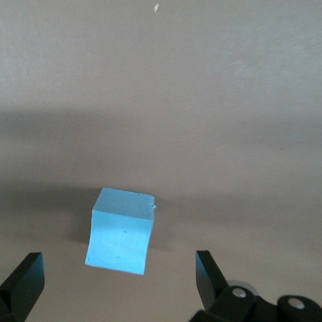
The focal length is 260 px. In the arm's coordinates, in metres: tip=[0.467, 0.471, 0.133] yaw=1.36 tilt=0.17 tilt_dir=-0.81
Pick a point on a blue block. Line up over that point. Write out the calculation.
Blue block: at (120, 231)
Spot straight below the gripper: (137, 186)
Offset right in the image ≈ -0.010 m
Offset up in the image ≈ -0.019 m
Image right, in the arm's axes = (cos(yaw), sin(yaw)) = (cos(1.36), sin(1.36)) = (0.209, 0.978)
Image up, in the arm's axes = (-sin(yaw), cos(yaw)) = (-0.978, 0.209)
Move = offset right × image right + offset up × image up = -0.010 × (0.209, 0.978) + (-0.019) × (-0.978, 0.209) = (0.016, -0.014) m
New position = tip + move = (0.467, 0.471) + (0.016, -0.014) = (0.483, 0.457) m
Distance to move = √(0.016² + (-0.014)²) = 0.021 m
Lined up already (within 0.02 m)? 0.021 ≥ 0.02, so no
